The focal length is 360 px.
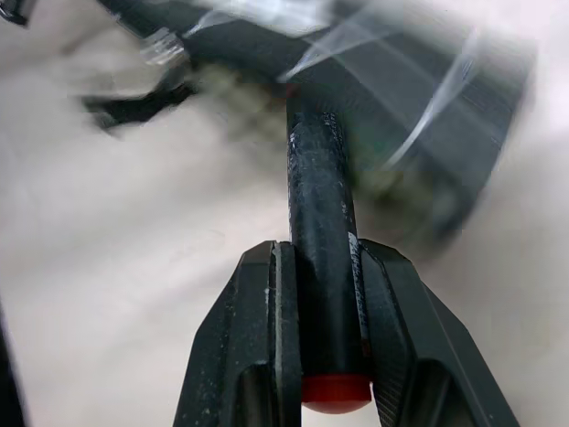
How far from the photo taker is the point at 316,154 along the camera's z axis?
0.102 m

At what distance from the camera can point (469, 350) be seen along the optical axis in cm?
6.0

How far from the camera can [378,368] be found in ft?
0.224

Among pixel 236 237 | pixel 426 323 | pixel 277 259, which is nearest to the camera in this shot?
pixel 426 323

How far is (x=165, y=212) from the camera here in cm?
17.8

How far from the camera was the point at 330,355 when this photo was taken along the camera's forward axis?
7.1cm

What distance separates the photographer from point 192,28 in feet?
0.444

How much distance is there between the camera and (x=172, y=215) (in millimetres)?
177

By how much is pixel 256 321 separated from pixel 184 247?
0.115m

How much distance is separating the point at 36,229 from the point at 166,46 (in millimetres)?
124

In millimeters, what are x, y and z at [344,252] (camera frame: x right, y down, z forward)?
(14, 9, 84)

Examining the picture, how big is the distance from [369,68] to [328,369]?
92mm

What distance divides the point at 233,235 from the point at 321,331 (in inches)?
3.93

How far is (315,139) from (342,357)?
0.200ft

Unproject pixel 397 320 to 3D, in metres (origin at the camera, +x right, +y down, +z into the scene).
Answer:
(0.020, 0.019, 0.064)

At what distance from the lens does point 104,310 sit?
16.5 centimetres

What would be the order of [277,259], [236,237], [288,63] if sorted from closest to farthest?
[277,259] < [288,63] < [236,237]

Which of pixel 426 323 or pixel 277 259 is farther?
pixel 277 259

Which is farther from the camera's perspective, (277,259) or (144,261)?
(144,261)

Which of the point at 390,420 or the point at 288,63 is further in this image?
the point at 288,63

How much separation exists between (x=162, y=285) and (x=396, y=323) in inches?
5.00

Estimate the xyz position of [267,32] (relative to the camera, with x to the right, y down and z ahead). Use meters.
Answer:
(-0.006, -0.065, 0.129)

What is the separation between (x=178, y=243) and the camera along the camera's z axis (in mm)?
171
